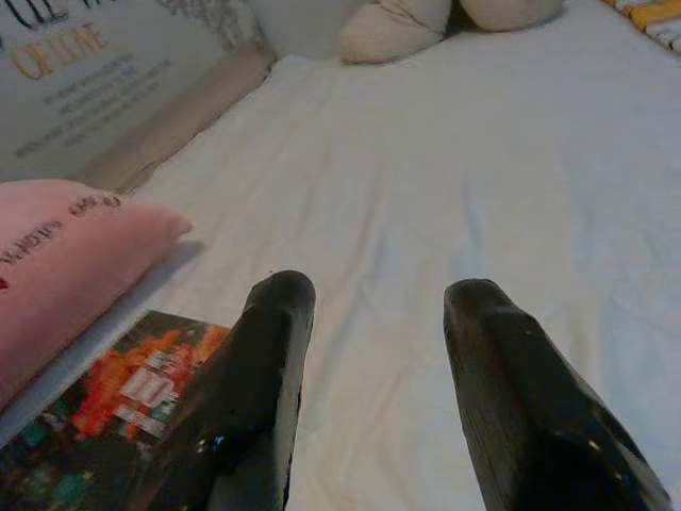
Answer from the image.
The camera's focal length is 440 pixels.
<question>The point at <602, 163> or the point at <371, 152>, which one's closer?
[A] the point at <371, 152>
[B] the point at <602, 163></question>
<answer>B</answer>
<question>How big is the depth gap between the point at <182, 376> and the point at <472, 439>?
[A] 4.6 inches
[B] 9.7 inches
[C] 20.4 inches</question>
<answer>B</answer>
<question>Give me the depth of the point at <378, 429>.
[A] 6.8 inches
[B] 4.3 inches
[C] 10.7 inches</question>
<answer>C</answer>
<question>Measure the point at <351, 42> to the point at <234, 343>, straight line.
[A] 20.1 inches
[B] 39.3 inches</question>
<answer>B</answer>
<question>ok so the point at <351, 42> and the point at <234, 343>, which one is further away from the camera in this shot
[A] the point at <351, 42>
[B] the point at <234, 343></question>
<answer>A</answer>
